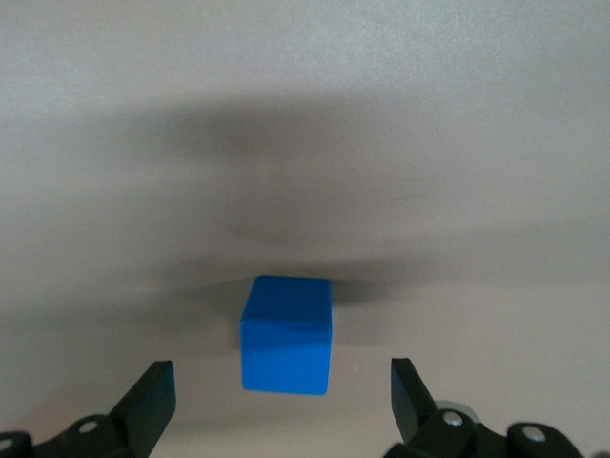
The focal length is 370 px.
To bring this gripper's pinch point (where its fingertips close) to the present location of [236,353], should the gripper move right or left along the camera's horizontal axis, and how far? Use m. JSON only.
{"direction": "left", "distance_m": 0.040}

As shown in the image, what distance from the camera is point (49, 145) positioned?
8.44 inches

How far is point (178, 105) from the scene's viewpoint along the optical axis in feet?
0.667

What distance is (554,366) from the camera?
260 millimetres

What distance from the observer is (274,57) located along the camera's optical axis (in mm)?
192

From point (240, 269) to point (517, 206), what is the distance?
0.174 metres

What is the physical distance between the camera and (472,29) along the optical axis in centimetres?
18.4

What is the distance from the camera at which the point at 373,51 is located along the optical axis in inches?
7.46

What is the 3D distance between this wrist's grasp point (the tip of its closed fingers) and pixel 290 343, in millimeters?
38

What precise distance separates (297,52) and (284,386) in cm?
18.4

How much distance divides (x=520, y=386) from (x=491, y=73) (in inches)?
8.63

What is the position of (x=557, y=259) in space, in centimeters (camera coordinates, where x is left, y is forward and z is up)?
(-15.6, 22.9, -1.8)

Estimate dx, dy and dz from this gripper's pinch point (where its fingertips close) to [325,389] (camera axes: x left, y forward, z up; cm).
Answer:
(-2.1, 4.7, -3.2)

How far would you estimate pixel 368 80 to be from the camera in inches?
7.68

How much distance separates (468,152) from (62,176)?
24.0 centimetres

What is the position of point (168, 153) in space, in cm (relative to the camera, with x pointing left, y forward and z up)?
(8.1, 21.4, 4.5)

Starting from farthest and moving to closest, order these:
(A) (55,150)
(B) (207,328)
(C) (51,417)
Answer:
(C) (51,417)
(B) (207,328)
(A) (55,150)

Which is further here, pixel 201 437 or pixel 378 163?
pixel 201 437

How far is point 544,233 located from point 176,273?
23.3 cm

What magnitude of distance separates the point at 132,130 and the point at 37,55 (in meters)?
0.059

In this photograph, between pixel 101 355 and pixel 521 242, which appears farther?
pixel 101 355

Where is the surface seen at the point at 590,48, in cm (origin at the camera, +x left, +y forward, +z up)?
(-14.3, 18.5, 9.2)

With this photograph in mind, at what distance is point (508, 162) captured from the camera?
0.682 feet

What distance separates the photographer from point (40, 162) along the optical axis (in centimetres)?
21.9

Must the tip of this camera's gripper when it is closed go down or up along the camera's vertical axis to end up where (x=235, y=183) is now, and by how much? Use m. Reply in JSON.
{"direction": "up", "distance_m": 0.087}

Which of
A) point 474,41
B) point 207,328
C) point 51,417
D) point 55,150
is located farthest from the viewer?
point 51,417

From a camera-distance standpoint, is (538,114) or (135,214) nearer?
(538,114)
